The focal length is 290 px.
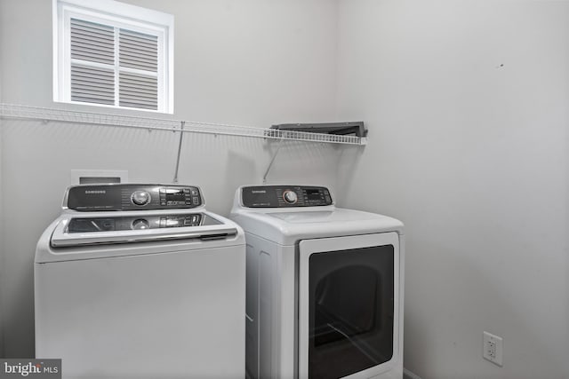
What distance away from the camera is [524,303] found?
127 cm

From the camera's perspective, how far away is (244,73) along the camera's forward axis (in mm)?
1952

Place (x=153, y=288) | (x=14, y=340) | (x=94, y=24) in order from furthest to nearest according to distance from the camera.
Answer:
(x=94, y=24), (x=14, y=340), (x=153, y=288)

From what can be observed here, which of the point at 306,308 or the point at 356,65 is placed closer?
the point at 306,308

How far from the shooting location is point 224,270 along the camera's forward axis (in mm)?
1075

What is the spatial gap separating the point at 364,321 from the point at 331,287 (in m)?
0.29

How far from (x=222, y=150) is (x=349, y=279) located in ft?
3.65

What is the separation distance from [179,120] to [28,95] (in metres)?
0.70

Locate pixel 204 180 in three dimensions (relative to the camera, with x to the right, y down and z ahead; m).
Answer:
(-0.50, -0.06, 1.83)

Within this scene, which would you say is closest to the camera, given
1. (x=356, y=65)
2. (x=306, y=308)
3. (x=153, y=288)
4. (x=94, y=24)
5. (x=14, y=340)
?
(x=153, y=288)

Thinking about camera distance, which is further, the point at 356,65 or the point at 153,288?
the point at 356,65

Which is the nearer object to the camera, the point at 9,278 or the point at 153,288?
the point at 153,288

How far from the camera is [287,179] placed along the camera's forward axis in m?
2.13

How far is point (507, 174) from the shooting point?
1314 mm

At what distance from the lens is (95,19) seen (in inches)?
66.6

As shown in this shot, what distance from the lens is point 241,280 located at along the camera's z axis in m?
1.11

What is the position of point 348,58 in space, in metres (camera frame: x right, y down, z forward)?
(0.48, -1.00, 2.21)

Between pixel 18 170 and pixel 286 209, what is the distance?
135 centimetres

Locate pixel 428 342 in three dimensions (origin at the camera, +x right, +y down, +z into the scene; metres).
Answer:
(0.81, 0.87, 1.65)

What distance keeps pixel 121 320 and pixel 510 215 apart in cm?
161

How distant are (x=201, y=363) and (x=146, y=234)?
0.51 metres

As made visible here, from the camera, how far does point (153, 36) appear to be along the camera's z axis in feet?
6.09

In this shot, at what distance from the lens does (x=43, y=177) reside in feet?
4.75
